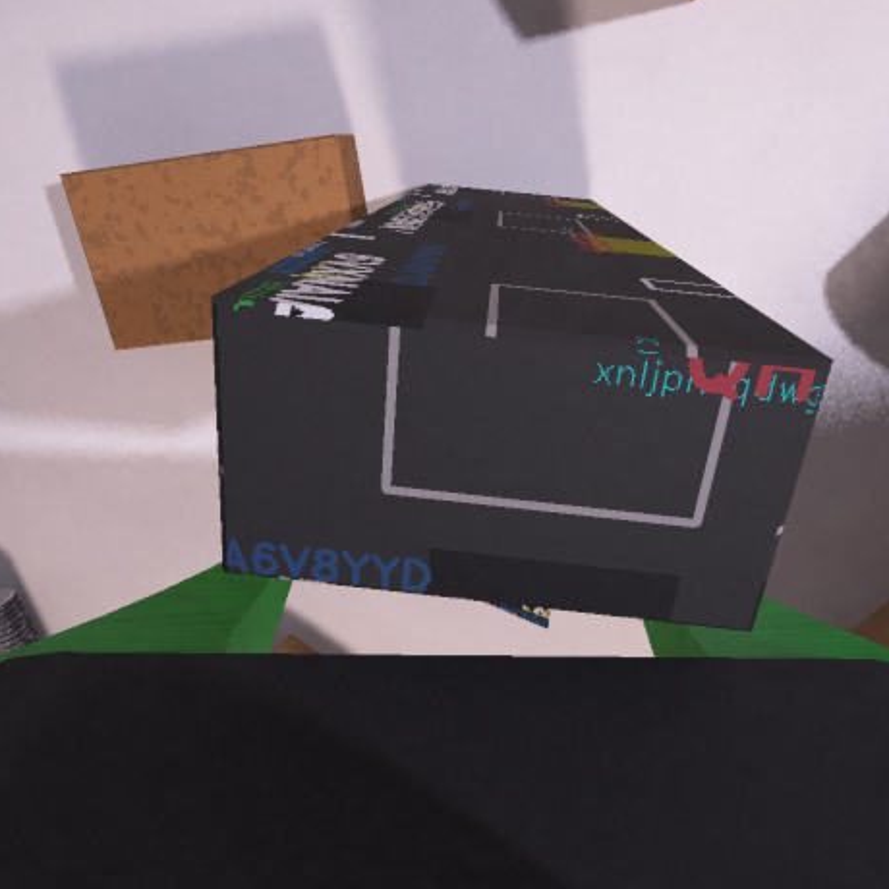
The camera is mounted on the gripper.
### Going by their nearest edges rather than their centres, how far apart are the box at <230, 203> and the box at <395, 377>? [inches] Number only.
0.6

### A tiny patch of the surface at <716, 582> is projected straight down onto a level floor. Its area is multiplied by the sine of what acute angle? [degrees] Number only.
90

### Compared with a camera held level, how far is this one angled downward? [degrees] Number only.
66

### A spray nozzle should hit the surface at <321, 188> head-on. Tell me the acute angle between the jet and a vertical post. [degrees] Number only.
0

